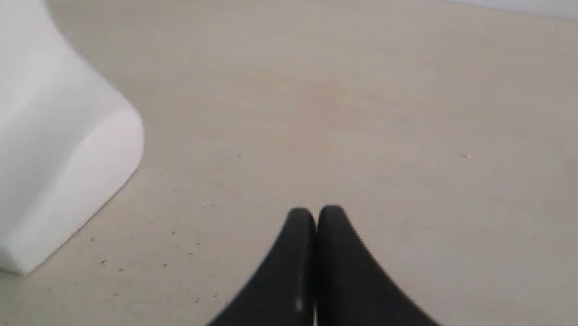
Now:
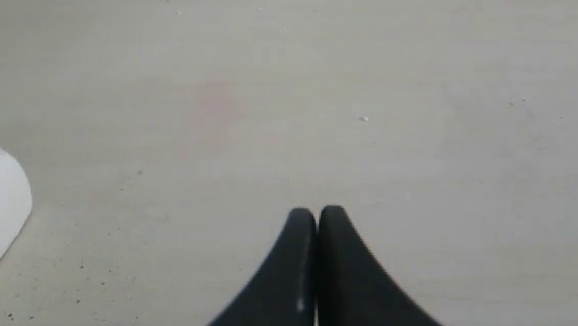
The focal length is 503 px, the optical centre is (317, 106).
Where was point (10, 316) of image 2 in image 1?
[103, 263]
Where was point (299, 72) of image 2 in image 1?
[407, 93]
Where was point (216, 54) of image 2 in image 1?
[328, 57]
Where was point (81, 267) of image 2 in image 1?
[172, 232]
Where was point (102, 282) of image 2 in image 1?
[189, 253]
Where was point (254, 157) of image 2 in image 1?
[349, 168]
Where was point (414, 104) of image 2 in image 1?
[524, 155]
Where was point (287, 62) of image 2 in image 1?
[397, 80]
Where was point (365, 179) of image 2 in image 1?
[459, 221]
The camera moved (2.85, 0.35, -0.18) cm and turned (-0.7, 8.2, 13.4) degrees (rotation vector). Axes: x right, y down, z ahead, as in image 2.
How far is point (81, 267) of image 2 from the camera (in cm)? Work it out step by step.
Match in image 1: (172, 232)
Lens distortion: small
With the camera's turn undone = (172, 232) rotated by (0.7, -8.2, -13.4) degrees = (126, 272)
Parallax in x = 126 - 81 = 45 px
Pixels from centre = 126 - 317 = -191 px
Depth = (focal length * move right - pixels from centre * move ahead) / parallax = (503 * 2.85 - (-191) * (-0.18)) / 45 = (1433.55 - 34.38) / 45 = 1399.17 / 45 = 31.1 cm
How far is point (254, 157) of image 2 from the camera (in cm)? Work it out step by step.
Match in image 1: (349, 168)
Lens distortion: small
With the camera's turn undone = (349, 168) rotated by (0.7, -8.2, -13.4) degrees = (290, 161)
Parallax in x = 290 - 254 = 36 px
Pixels from centre = 290 - 317 = -27 px
Depth = (focal length * move right - pixels from centre * move ahead) / parallax = (503 * 2.85 - (-27) * (-0.18)) / 36 = (1433.55 - 4.86) / 36 = 1428.69 / 36 = 39.7 cm
